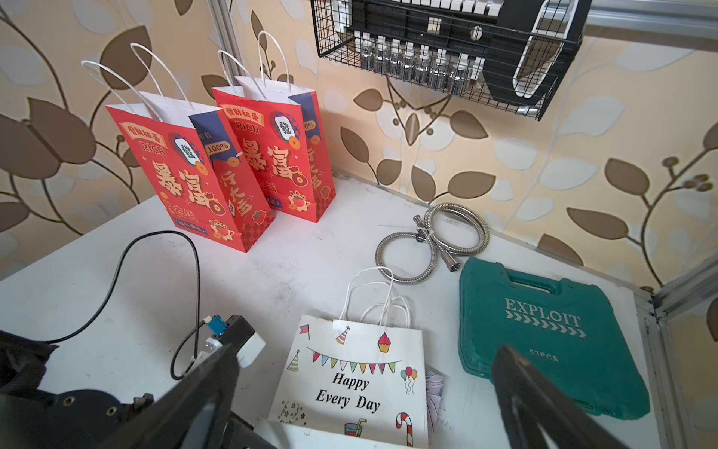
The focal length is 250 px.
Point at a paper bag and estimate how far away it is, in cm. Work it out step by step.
Position in the image: (350, 373)
Opposite edges: (283, 371), (426, 390)
Size in the image = sqrt((426 - 283)**2 + (390 - 371)**2) = 144 px
Actual size ~ 21.6 cm
Depth = focal length * actual size / size in the image = 250 * 21.6 / 144 = 37.5 cm
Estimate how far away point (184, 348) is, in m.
0.425
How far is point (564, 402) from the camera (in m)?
0.068
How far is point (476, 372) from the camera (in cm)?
38.2
